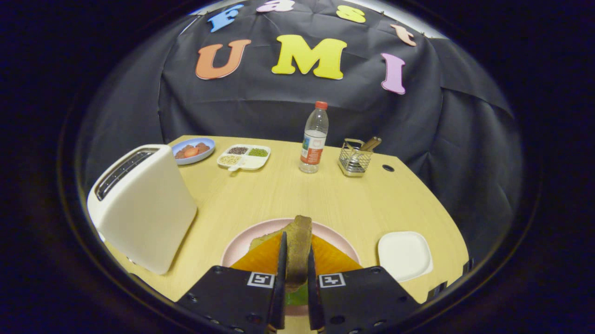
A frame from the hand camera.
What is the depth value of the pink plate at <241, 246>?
7.4 in
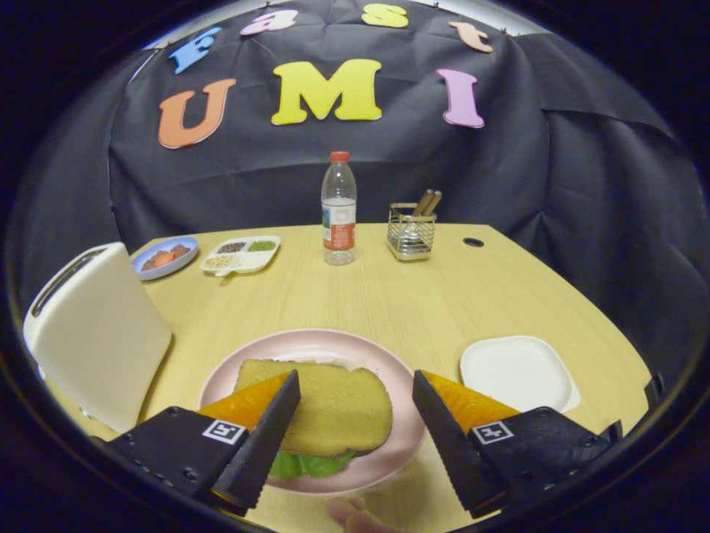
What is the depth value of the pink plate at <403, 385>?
7.6 in
